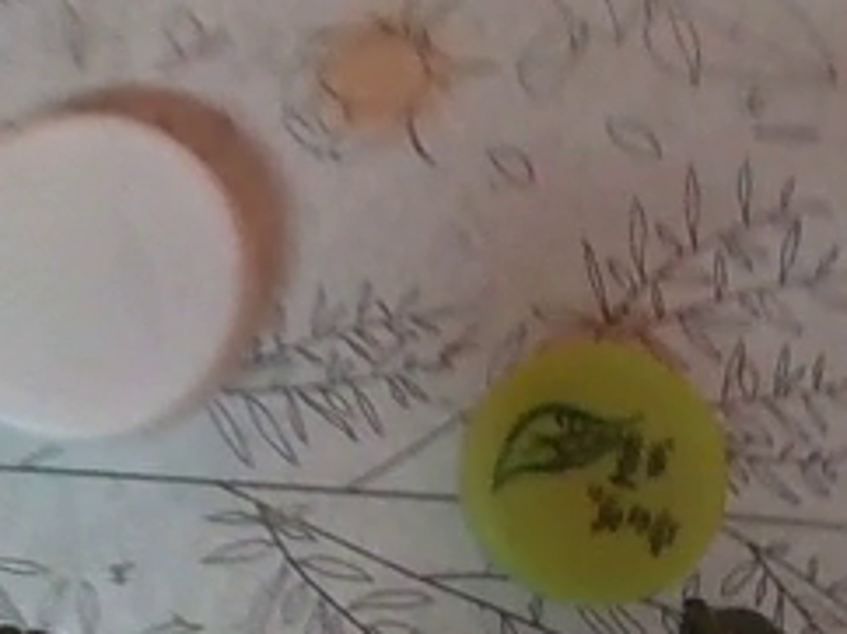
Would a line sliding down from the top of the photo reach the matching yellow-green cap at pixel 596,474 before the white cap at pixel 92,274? No.
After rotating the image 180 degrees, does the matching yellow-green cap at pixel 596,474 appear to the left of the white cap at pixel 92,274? Yes.
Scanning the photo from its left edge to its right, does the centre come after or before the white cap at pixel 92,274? After.
